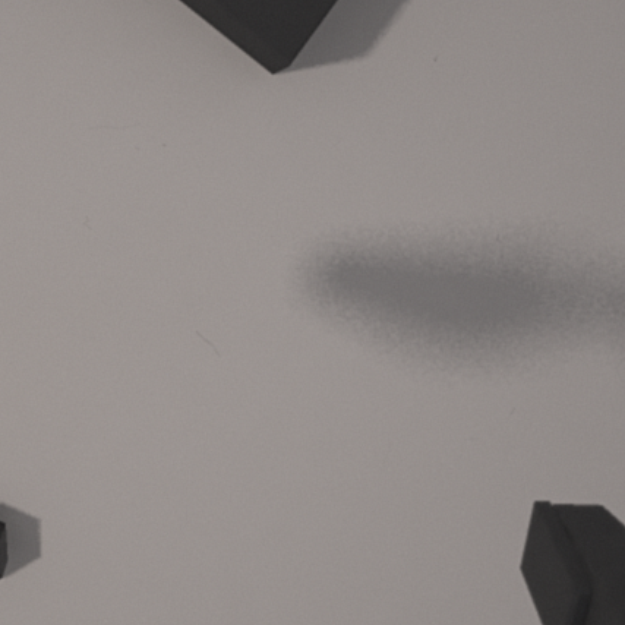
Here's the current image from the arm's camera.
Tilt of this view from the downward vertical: 17°
